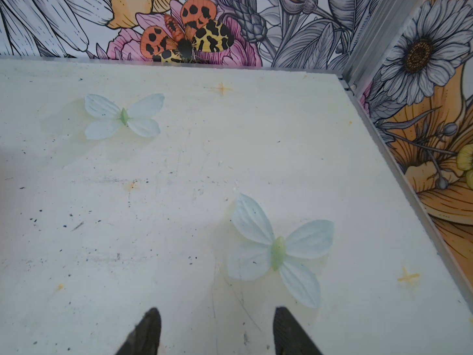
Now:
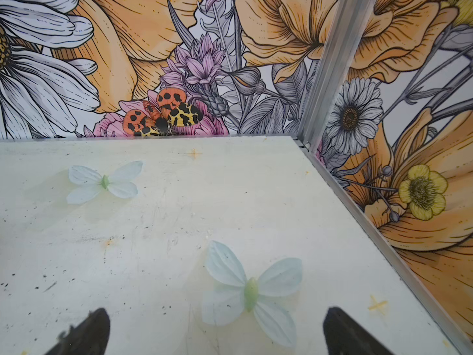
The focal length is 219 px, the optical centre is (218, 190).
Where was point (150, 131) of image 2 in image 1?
[171, 56]
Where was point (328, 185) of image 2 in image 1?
[373, 141]
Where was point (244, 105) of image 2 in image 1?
[286, 28]
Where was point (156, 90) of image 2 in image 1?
[181, 0]
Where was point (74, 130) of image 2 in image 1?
[86, 49]
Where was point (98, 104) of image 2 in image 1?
[111, 16]
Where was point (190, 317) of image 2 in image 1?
[216, 269]
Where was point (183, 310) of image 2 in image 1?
[209, 262]
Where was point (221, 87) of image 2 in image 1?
[261, 1]
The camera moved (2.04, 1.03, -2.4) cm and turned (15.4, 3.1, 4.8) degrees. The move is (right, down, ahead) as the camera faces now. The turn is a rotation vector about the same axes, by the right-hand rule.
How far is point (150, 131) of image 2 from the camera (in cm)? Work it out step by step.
Same point in image 1: (171, 56)
Lens distortion: small, but non-square pixels can throw off triangulation
Depth ≈ 44.8 cm
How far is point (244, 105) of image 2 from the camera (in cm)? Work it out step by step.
Same point in image 1: (286, 28)
Lens distortion: small, but non-square pixels can throw off triangulation
Depth ≈ 44.7 cm
